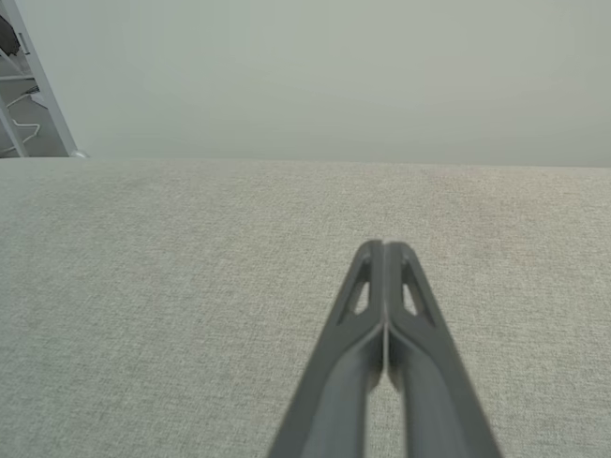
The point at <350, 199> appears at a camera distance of 37.7 centimeters.
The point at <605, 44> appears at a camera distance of 45.9 centimeters.
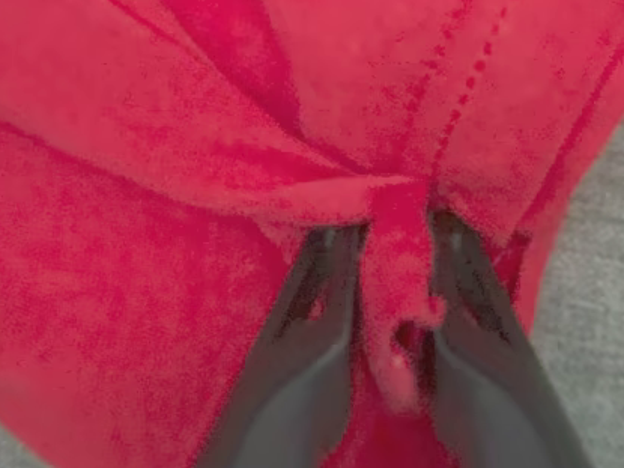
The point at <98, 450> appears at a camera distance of 11.3 centimeters.
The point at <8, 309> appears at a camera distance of 11.3 centimeters.
